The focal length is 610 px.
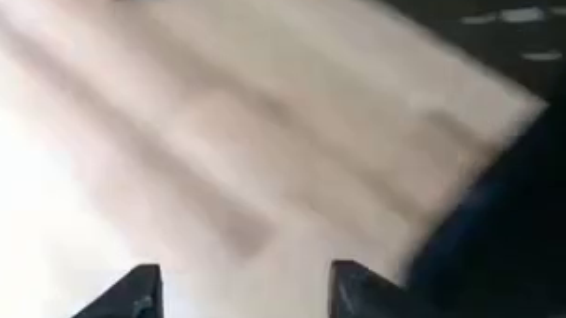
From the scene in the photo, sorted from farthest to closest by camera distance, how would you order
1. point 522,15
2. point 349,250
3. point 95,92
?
point 95,92 > point 349,250 > point 522,15

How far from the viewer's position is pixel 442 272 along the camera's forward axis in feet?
0.489

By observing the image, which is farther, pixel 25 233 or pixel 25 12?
pixel 25 12

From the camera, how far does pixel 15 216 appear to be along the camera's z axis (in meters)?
0.262

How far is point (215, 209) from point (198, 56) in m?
0.078

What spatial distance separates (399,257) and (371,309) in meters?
0.169

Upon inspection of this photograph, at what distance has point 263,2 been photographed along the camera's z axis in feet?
0.986

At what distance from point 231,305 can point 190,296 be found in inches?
0.69

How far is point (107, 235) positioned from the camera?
10.13 inches

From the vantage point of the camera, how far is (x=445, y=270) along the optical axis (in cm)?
14.9

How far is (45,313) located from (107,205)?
0.177 ft

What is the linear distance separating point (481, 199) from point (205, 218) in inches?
5.49

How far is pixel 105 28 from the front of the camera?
11.78 inches

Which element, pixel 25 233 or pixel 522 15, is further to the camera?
pixel 25 233

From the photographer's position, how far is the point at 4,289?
24.9cm

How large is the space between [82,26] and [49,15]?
0.022 meters

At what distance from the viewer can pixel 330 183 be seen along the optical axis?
10.38 inches

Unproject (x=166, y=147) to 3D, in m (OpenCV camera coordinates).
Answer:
(-0.054, -0.005, 0.272)

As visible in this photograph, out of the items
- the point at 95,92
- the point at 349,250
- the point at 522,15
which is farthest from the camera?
the point at 95,92

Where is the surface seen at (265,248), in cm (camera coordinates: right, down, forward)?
(-0.8, 3.7, 25.3)

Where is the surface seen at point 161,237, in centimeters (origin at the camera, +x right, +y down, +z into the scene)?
(-5.3, 3.4, 25.7)

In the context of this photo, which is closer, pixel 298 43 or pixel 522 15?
pixel 522 15

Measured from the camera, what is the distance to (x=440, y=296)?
152 mm
